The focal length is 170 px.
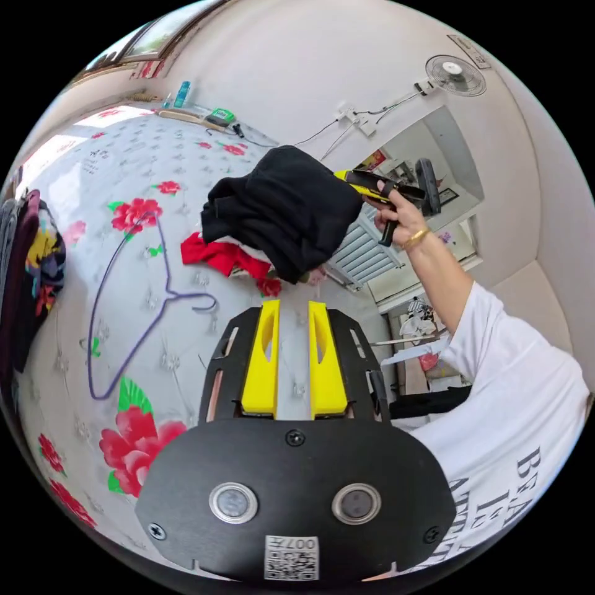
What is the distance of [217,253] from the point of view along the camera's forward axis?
12.89 inches

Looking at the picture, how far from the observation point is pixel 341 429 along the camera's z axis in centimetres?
4.7

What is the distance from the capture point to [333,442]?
4.3 cm

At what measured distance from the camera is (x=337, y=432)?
4.6 centimetres

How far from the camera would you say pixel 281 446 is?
0.04 metres

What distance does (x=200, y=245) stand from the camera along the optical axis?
0.33 meters

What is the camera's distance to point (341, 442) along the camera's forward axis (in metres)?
0.04
